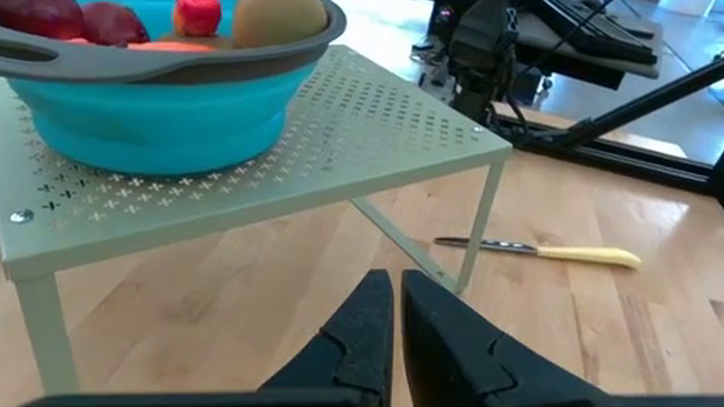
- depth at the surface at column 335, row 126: 34.3 cm
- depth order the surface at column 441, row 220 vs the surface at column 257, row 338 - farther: the surface at column 441, row 220
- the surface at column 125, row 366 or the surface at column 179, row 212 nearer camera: the surface at column 179, row 212
